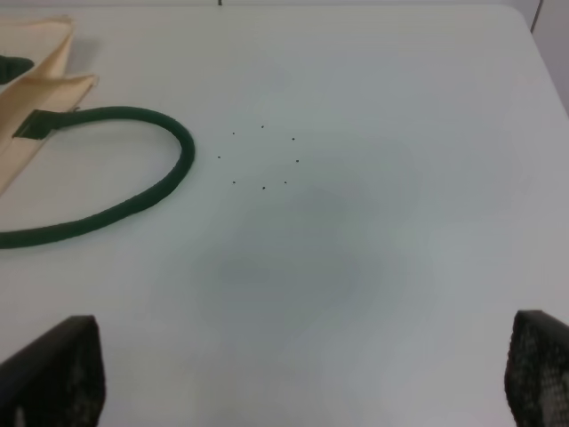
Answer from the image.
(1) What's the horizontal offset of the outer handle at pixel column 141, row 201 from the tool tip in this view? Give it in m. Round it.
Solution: Should be 0.12 m left.
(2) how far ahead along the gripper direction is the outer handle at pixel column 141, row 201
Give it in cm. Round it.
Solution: Estimated 35 cm.
